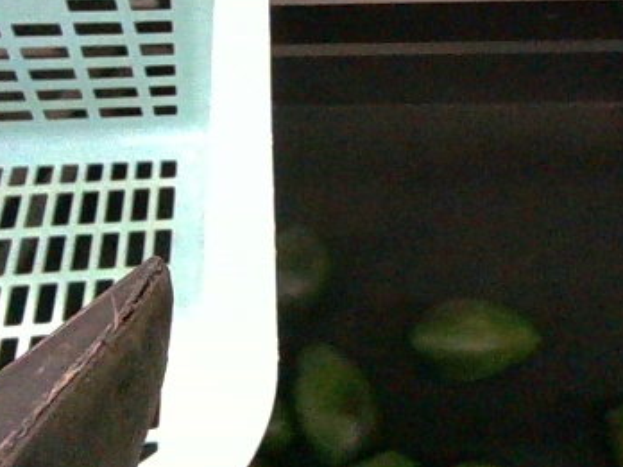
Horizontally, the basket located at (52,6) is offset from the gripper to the left.
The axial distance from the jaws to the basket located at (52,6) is 26.4 cm.
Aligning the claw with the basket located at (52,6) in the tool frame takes 18.6 cm to the left and 5.5 cm down.
